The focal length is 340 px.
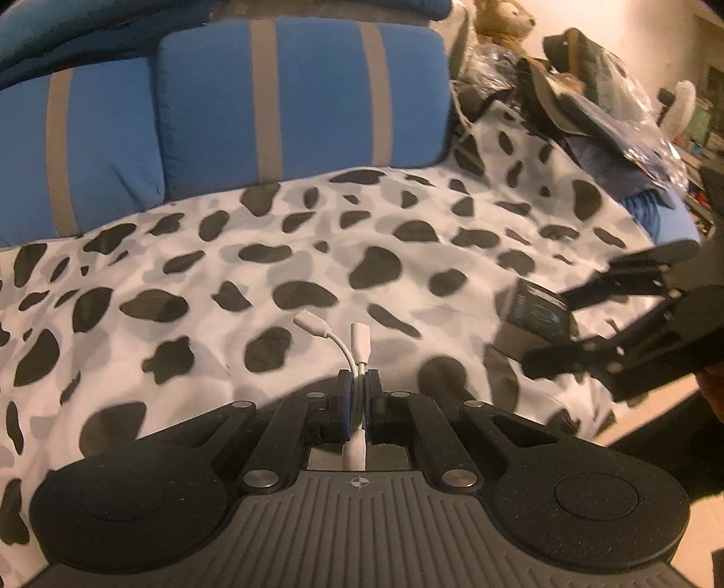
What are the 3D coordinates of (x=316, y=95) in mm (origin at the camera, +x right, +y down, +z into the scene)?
(-76, -365, 510)

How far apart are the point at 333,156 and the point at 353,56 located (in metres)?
0.20

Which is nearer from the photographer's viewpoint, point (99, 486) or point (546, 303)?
point (99, 486)

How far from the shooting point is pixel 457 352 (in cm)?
32.5

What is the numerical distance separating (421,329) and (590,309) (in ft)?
0.86

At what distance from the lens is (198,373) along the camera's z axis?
283mm

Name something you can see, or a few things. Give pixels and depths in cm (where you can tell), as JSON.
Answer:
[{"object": "cow-print blanket", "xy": [271, 253], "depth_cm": 44.1}, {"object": "plush toy", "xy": [503, 21]}, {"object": "short white adapter cable", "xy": [361, 343]}, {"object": "pack", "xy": [535, 311], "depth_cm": 18.7}]

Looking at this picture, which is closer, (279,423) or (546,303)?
(279,423)

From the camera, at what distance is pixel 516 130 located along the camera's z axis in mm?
582

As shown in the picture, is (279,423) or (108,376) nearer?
(279,423)

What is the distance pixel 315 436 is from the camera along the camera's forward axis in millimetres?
96

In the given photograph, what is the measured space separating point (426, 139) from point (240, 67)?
39.8 centimetres

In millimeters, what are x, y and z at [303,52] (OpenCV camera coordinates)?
(-98, -439, 468)

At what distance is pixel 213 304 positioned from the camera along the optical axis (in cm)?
36.0

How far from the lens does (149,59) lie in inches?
15.42

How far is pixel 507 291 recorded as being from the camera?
1.280 feet

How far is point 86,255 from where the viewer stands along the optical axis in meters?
0.41

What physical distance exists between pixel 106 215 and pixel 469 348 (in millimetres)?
592
